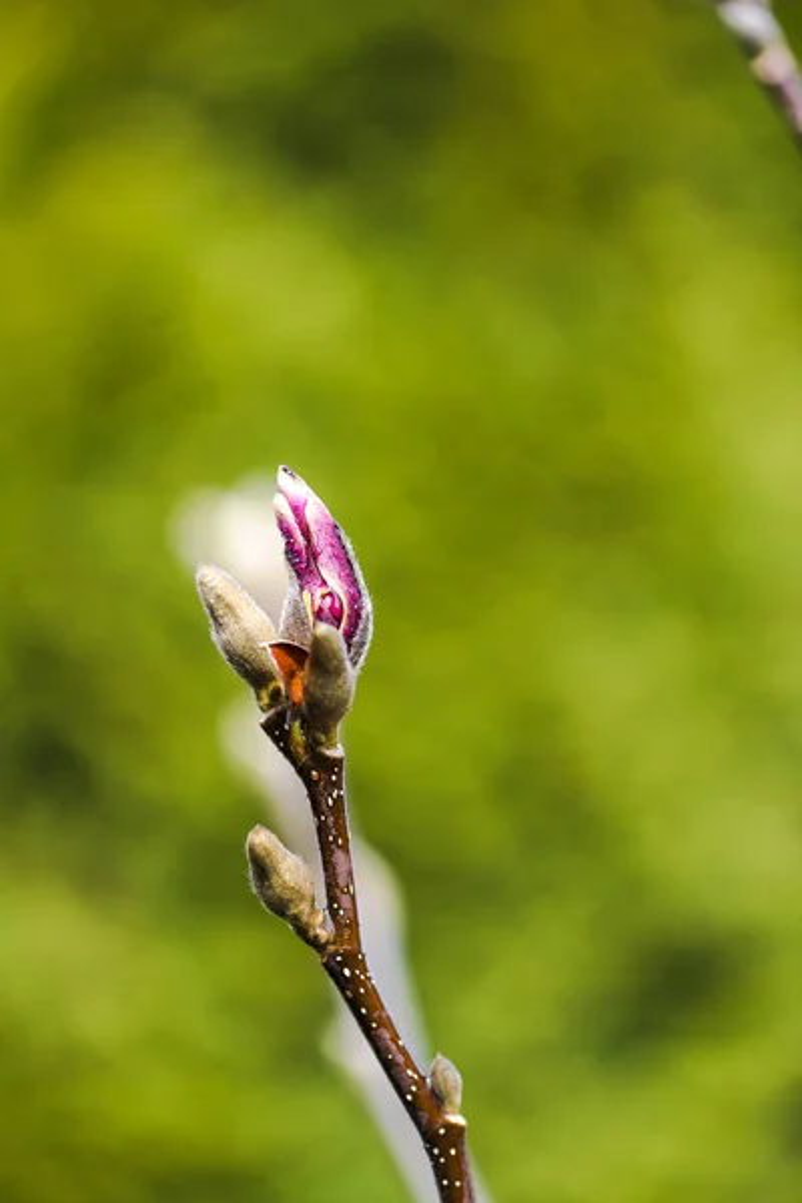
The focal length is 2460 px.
Estimate the distance between the camera and the magnolia flower bud @ (319, 570). Roughly is fine. 30 cm
how long the hairy bud sheath @ (239, 630) in real life
Roughly is fine. 2 cm
how far away is the hairy bud sheath @ (239, 630) from the camera in this shot
Roughly is fine. 30 cm
The hairy bud sheath @ (239, 630) less wide than 2 cm? Yes or no? yes
